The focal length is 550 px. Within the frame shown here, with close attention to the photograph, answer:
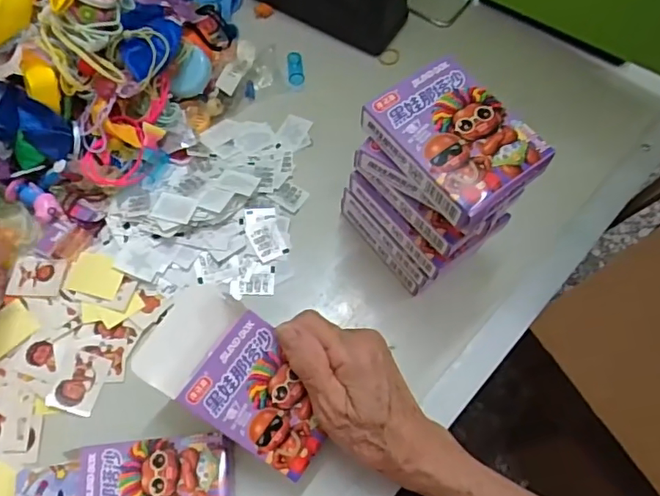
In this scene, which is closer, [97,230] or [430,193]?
[430,193]

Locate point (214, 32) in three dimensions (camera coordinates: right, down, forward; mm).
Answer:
(-103, -193, 489)

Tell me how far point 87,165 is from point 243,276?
0.147 m

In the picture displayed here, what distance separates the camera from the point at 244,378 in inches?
12.50

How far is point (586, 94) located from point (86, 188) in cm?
43.8

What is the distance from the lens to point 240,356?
1.038 feet

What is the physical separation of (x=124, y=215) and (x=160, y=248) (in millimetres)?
40

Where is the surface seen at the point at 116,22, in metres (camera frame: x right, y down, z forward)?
(-0.164, -0.174, 0.421)

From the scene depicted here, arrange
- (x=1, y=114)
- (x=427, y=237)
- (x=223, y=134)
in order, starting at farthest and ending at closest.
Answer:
(x=223, y=134) → (x=1, y=114) → (x=427, y=237)

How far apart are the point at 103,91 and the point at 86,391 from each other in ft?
0.718

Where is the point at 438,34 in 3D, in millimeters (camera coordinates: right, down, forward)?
(105, -205, 527)

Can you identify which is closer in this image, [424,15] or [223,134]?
[223,134]

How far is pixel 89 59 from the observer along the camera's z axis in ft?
1.342

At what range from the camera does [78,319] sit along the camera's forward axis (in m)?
0.395

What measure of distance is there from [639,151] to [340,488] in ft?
1.211

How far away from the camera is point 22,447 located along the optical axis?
0.361m

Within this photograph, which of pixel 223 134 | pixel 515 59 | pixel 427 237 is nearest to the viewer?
pixel 427 237

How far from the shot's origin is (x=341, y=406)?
0.314 metres

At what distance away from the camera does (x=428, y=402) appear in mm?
379

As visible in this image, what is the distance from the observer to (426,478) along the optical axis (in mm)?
319

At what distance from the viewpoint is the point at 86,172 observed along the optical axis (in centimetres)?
42.1

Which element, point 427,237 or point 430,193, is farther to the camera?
point 427,237

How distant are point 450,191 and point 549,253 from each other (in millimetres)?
168
